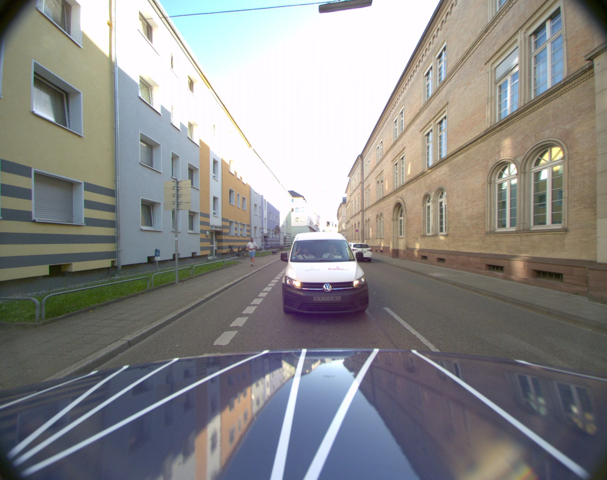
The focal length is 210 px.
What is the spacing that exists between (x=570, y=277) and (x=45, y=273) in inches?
559

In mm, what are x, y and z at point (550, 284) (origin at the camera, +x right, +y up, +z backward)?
(7456, -1270, -6460)

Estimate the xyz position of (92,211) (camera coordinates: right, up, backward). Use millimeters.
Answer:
(-6969, 1022, -7004)

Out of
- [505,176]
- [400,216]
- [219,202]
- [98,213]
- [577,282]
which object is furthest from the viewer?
[400,216]

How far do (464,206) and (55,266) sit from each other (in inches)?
601

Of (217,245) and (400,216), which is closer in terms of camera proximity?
(217,245)

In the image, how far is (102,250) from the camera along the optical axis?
734 centimetres

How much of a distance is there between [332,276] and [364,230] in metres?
27.8

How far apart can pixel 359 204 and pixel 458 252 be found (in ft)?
78.8

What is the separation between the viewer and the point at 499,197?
8480 millimetres

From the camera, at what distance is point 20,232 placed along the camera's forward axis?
17.1ft

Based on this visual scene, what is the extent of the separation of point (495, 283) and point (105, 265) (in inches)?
553

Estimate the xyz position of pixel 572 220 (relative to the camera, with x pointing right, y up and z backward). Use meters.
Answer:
(7.31, 0.59, -5.82)

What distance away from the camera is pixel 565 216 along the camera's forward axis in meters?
6.00

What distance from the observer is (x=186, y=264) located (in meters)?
12.4

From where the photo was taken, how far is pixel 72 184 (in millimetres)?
6386

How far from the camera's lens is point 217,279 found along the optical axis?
8796 mm

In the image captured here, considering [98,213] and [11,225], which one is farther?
[98,213]

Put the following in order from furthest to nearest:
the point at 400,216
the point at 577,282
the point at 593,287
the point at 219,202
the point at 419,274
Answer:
the point at 400,216, the point at 219,202, the point at 419,274, the point at 577,282, the point at 593,287

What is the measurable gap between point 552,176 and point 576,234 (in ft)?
6.57

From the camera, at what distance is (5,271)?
16.2ft

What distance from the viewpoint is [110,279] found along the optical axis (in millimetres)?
7752

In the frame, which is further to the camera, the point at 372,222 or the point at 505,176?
the point at 372,222
